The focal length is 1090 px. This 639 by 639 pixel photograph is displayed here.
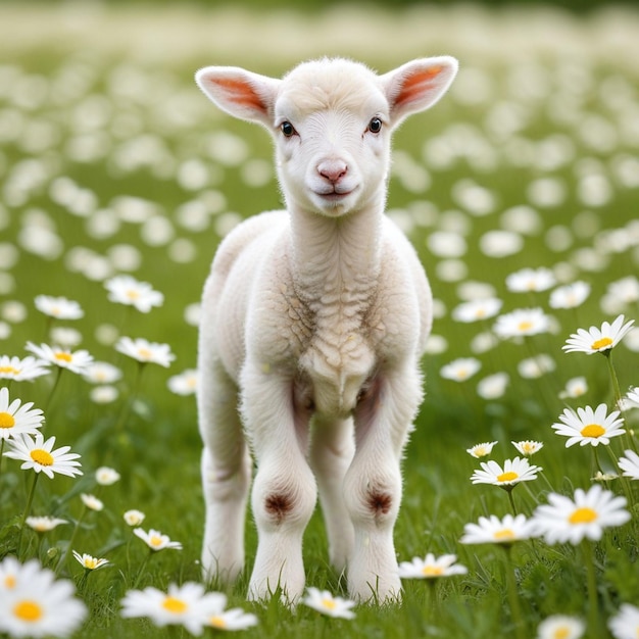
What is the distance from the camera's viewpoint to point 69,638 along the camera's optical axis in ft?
11.3

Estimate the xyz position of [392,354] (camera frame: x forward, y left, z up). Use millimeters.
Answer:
(4258, -284, -137)

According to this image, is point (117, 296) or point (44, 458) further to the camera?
point (117, 296)

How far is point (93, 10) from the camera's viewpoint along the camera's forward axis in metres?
23.9

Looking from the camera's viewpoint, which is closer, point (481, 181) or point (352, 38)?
point (481, 181)

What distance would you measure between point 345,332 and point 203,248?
6811 millimetres

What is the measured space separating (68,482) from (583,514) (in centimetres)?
347

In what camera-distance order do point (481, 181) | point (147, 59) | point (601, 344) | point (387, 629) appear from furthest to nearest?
point (147, 59)
point (481, 181)
point (601, 344)
point (387, 629)

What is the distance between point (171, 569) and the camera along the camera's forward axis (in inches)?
192

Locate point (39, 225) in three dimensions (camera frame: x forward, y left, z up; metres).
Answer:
(9.82, 2.52, 0.85)

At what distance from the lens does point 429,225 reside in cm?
1005

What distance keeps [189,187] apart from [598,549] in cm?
859

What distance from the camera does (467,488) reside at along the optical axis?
545 cm

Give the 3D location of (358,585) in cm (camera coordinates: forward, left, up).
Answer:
(418, -15, -102)

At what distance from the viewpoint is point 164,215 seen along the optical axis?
11.1 meters

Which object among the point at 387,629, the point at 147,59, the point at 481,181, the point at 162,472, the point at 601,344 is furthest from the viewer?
the point at 147,59

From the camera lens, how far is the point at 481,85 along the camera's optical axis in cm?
1630

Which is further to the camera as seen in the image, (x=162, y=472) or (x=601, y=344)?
(x=162, y=472)

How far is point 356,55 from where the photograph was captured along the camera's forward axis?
1764 centimetres

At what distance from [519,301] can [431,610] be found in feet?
16.8

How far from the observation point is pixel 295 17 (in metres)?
25.6

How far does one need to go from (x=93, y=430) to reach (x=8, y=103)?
34.4ft

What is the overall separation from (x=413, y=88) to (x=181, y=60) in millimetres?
14212
